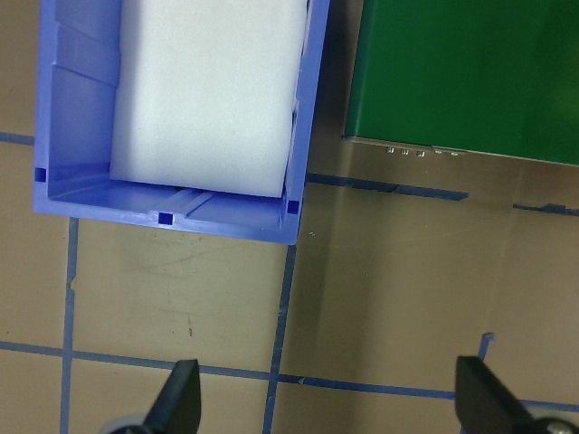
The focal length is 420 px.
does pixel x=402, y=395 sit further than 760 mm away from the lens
No

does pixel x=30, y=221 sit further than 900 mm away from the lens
No

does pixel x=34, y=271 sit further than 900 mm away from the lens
No

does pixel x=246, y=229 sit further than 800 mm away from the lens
No

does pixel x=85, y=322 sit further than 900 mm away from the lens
No

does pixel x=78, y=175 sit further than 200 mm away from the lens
Yes

